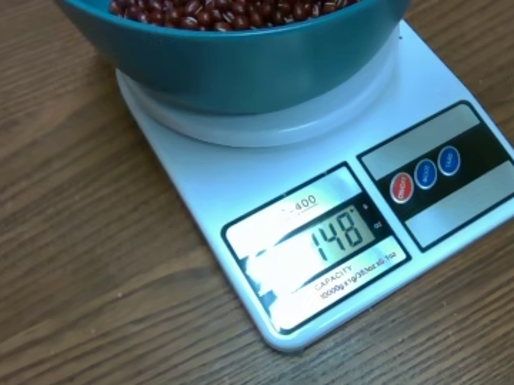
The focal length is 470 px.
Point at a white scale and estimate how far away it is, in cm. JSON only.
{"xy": [230, 170], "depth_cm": 21.5}
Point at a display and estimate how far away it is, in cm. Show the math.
Position in the image: (323, 234)
Edges: (256, 283), (363, 220)
Size in pixels = √((363 - 256)² + (283 - 220)²) = 124 px
Actual size ≈ 5.6 cm
Depth = focal length · actual size / size in pixels = 470 · 5.6 / 124 = 21.2 cm
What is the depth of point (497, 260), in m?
0.227
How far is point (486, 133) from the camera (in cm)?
23.0
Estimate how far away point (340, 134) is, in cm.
22.3
